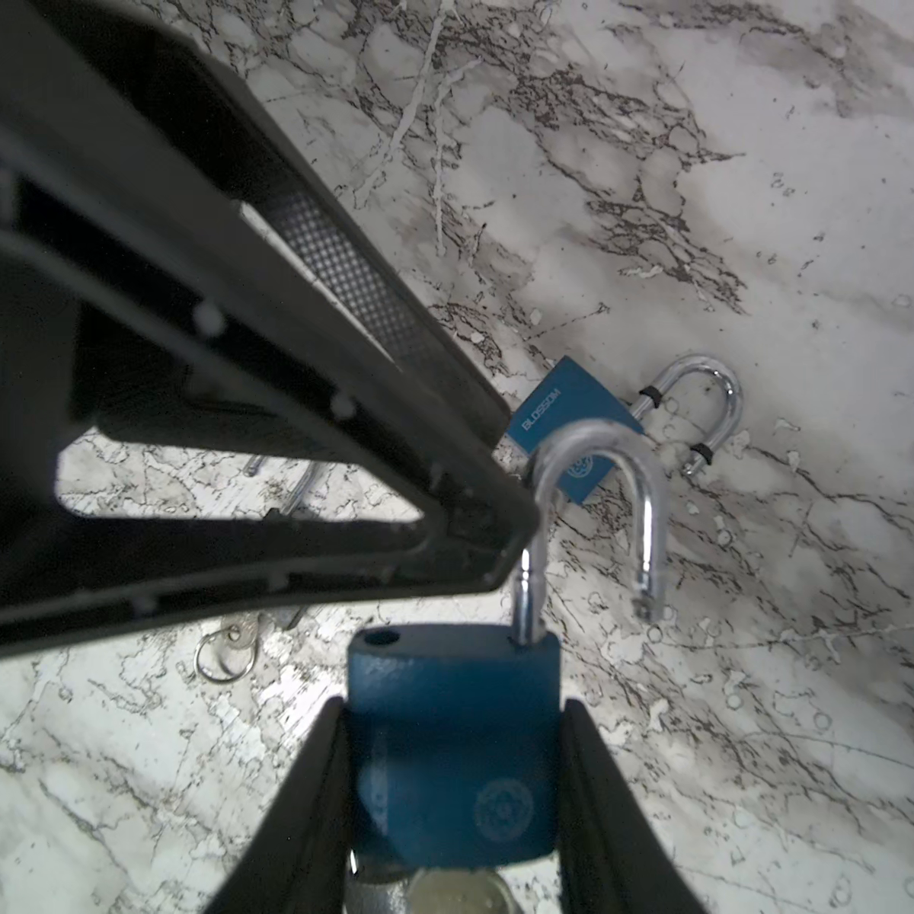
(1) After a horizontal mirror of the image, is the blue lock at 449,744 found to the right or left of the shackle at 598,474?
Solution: right
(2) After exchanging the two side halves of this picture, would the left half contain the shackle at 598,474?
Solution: yes
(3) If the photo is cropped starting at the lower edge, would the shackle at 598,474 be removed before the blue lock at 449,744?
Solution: no
